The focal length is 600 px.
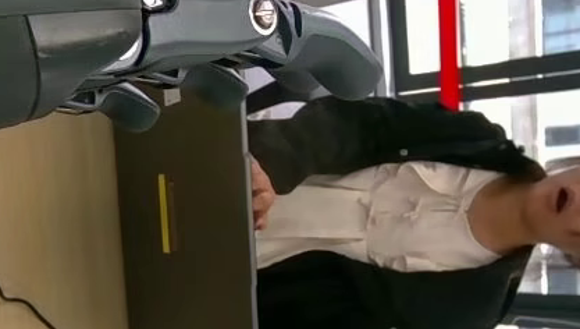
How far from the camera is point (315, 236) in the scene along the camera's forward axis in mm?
951

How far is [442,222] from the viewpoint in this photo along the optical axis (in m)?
0.907

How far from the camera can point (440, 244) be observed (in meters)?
0.904

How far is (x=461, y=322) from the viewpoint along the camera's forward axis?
0.898m

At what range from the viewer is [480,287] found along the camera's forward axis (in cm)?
89.7
